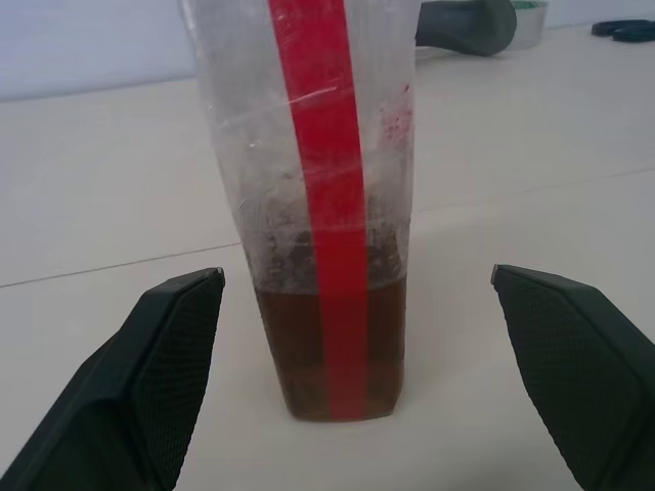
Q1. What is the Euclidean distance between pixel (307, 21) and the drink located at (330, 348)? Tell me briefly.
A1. Close to 8.2 cm.

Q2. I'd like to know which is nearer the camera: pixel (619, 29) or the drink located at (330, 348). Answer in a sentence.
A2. It's the drink located at (330, 348).

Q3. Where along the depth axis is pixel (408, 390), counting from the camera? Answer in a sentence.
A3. I'd say 14.3 cm.

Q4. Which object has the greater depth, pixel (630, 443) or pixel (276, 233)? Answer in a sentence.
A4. Pixel (276, 233) is further.

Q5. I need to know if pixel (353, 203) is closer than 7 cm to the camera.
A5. No

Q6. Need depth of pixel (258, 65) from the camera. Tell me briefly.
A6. Maybe 8.0 cm.

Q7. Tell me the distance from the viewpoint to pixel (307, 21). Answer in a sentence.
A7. The depth is 7.5 cm.

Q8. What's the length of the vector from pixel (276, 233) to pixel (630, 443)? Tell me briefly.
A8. Around 7.5 cm.

